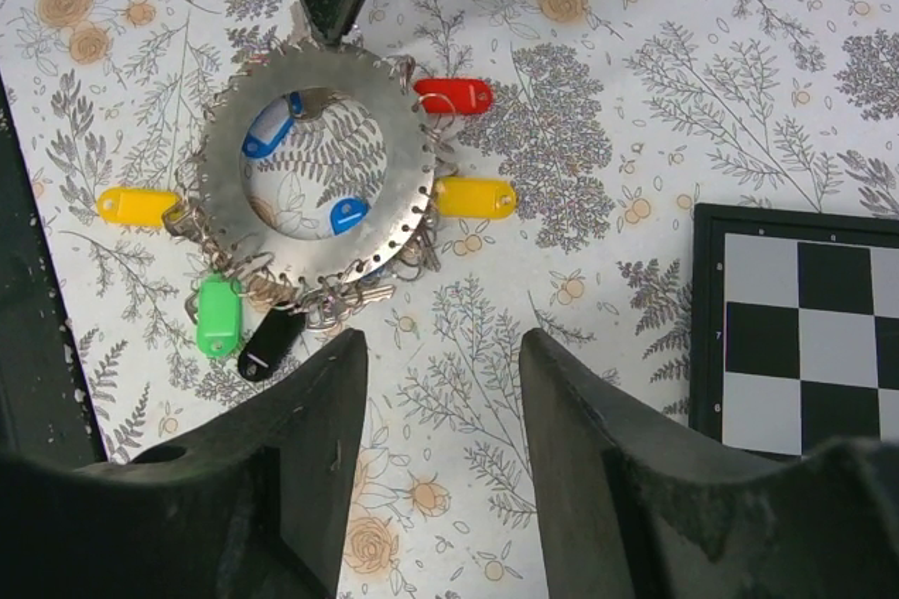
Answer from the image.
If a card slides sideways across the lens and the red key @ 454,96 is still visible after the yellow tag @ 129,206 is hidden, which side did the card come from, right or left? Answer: left
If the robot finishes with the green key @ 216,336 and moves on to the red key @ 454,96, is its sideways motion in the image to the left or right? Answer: right
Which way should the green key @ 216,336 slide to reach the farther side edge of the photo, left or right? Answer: right
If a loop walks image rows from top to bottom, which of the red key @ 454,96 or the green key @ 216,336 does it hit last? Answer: the green key
